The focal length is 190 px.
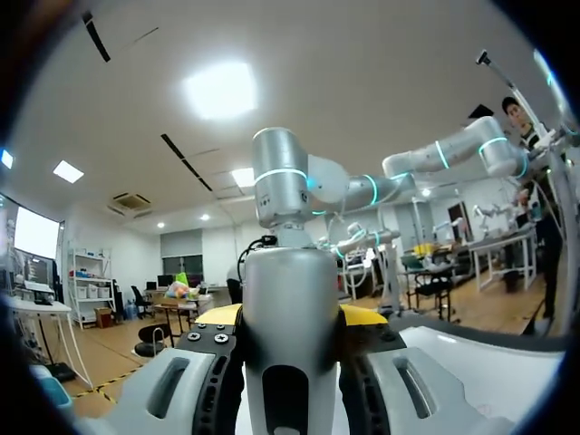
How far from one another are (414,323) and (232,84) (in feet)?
6.694

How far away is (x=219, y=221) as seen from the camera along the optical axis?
485.1cm

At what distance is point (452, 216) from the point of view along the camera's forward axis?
4.815 metres

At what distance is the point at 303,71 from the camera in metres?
1.379

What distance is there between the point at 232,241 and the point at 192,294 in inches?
130.29

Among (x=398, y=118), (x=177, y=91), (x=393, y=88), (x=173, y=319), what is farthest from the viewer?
(x=173, y=319)

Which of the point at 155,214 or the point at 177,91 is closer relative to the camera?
the point at 177,91

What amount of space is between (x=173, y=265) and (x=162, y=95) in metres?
4.847

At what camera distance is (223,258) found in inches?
193.38

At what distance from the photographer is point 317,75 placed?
1443mm

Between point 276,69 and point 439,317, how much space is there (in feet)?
9.848

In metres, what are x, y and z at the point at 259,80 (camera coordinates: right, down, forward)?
(-0.331, -1.366, 1.418)

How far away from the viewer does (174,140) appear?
1869mm

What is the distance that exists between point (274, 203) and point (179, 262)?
565.5cm

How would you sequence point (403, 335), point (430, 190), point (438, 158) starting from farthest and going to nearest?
point (430, 190) → point (438, 158) → point (403, 335)

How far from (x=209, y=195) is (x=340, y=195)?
357.5 centimetres

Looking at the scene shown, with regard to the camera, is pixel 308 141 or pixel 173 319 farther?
pixel 173 319

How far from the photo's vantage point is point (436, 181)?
158.77 inches

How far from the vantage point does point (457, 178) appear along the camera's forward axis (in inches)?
147.22

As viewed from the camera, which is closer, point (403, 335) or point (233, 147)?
point (403, 335)

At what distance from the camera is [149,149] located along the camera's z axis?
1.832 metres

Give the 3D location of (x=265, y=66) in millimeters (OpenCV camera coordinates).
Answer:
(-265, -1415, 1272)

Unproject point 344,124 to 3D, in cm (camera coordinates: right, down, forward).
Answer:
(65.3, -130.2, 220.1)
